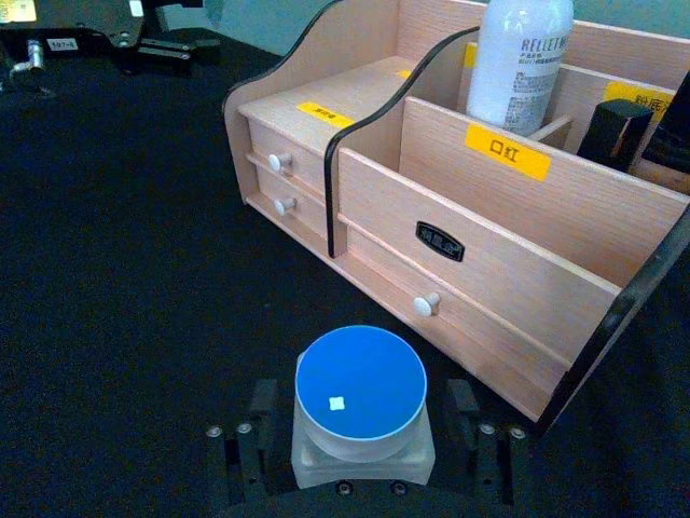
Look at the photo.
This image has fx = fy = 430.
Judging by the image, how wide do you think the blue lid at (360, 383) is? 0.053 meters
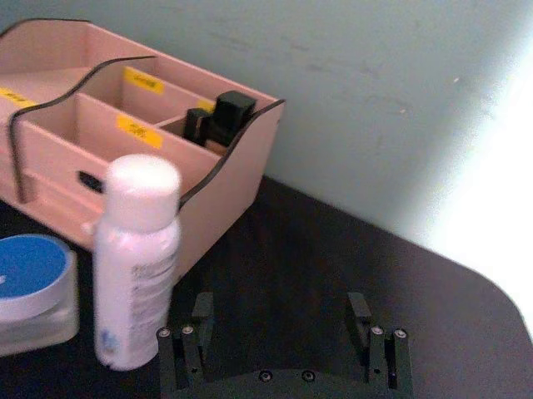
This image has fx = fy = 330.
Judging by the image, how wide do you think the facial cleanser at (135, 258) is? 0.045 meters
